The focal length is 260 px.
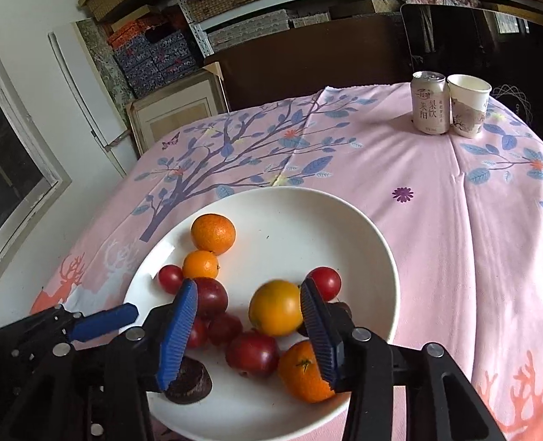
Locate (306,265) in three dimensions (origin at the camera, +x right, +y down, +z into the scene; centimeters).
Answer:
(3.4, 4.2, 24.3)

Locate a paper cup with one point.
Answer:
(469,104)

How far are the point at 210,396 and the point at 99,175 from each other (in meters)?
1.460

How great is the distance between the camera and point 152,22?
112.9 cm

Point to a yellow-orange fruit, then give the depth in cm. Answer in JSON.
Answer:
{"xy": [276, 314], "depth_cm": 16.4}

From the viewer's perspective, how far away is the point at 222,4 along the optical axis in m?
0.852

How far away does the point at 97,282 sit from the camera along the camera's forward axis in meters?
0.319

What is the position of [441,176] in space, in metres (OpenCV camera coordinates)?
(0.214, -0.054, 0.273)

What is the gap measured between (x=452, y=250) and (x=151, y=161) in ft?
2.083

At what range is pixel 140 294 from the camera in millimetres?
248

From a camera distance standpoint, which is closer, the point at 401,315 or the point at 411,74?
the point at 401,315

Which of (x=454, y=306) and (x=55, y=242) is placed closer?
(x=454, y=306)

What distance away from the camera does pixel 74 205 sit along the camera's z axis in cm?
107.6

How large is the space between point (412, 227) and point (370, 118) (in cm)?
25.7

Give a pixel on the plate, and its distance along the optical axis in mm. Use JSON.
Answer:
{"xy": [333, 227], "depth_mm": 248}

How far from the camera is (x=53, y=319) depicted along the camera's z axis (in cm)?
13.5

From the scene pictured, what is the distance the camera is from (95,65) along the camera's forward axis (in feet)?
3.490

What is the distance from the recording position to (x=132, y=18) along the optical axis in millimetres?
1018

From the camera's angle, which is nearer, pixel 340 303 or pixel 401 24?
pixel 340 303

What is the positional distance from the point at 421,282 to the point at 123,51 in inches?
69.30

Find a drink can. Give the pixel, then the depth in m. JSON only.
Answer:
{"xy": [430, 108], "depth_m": 0.309}
